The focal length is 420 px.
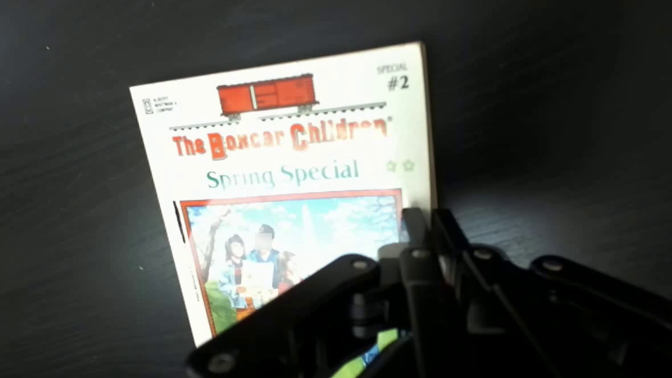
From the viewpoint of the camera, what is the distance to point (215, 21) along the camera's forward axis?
18.8 cm

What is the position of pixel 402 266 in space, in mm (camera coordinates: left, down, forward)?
(-20, 23, 121)

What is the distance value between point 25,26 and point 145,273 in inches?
5.46

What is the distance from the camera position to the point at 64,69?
21.4 cm

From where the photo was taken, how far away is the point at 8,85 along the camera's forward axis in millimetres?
226

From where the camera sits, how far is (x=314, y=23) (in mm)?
177

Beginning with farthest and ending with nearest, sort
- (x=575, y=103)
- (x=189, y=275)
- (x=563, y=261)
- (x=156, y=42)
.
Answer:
(x=189, y=275)
(x=156, y=42)
(x=575, y=103)
(x=563, y=261)

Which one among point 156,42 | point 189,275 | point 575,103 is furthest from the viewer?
point 189,275

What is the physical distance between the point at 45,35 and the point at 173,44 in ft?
0.232

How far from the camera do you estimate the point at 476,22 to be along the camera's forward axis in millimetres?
162

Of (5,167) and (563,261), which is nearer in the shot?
(563,261)

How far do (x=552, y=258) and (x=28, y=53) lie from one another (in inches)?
10.06

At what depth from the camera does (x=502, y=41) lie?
0.162 m

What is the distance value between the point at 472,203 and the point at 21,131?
23.8cm

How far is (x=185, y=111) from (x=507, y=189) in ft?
0.491

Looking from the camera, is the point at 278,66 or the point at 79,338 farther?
the point at 79,338

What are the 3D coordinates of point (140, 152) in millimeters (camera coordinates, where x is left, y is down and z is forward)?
(99, -19, 216)

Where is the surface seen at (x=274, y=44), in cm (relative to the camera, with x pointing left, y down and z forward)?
(2.7, -6.3, 18.4)

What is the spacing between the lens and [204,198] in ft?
0.679

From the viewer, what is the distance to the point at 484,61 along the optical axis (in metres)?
0.165

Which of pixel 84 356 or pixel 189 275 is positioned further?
pixel 84 356

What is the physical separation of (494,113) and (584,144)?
0.123ft

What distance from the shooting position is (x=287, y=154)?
7.36 inches
